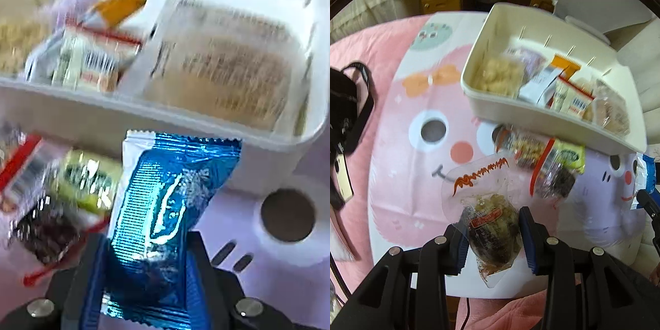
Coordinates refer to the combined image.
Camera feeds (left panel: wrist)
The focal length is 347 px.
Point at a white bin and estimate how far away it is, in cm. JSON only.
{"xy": [119, 105], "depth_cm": 18.0}
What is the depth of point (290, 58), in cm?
20.3
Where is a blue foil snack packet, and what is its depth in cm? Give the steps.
Position in the image: (171, 198)
Opposite edges: (147, 325), (186, 135)
Apparent size = √((186 - 147)² + (325 - 135)²) = 194 px
True size ≈ 6.9 cm
Depth = focal length · true size / apparent size = 347 · 6.9 / 194 = 12.3 cm
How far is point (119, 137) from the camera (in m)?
0.21
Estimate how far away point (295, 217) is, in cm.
21.5
